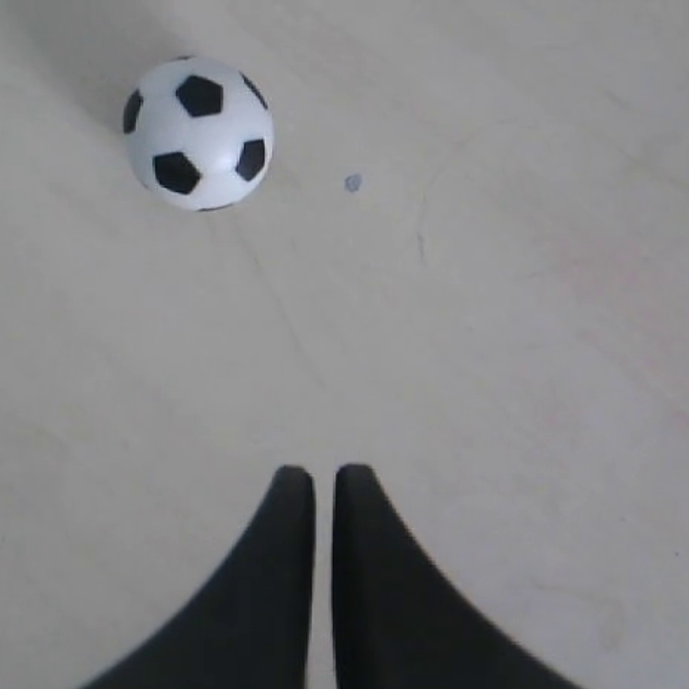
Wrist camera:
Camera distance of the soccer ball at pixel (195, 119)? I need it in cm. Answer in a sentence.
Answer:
In camera coordinates, the soccer ball at pixel (195, 119) has a depth of 15.8 cm.
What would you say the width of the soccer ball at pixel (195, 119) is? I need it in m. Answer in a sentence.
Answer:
The real width of the soccer ball at pixel (195, 119) is roughly 0.033 m.
